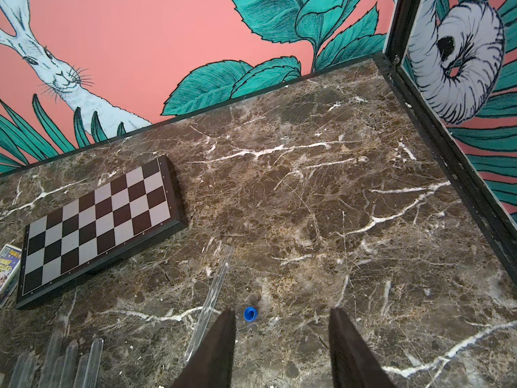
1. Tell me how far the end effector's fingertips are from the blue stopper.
~240 millimeters
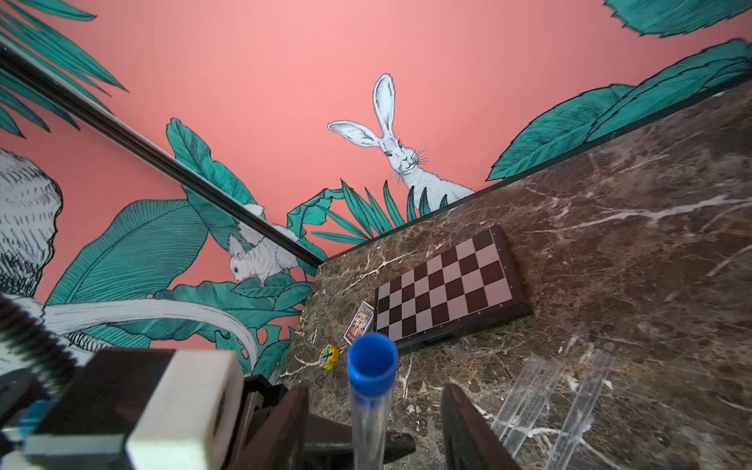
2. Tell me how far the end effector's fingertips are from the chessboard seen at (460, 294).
~351 millimeters
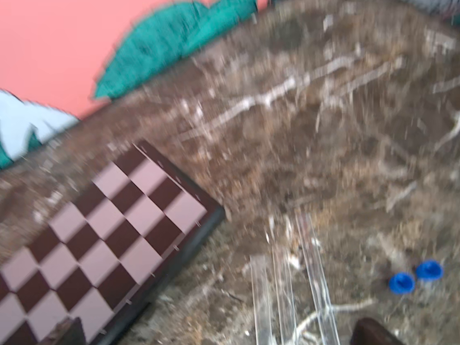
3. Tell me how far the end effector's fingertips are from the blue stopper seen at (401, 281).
~238 millimeters
